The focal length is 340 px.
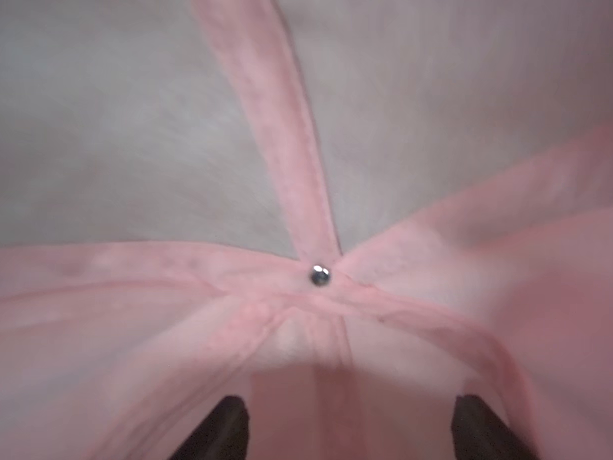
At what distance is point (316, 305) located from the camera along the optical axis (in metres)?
0.137

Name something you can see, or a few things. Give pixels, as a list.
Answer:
- metal rivet [320,275]

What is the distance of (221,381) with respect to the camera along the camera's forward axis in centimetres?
13.6

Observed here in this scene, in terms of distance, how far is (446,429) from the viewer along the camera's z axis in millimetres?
119

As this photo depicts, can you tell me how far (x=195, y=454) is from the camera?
7.3cm

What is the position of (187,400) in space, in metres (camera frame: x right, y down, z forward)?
(-0.045, 0.061, 0.135)

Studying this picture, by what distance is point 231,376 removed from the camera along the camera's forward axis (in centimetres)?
13.6

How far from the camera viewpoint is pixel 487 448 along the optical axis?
74mm

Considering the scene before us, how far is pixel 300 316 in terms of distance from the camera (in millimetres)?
138

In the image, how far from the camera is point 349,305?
135 millimetres
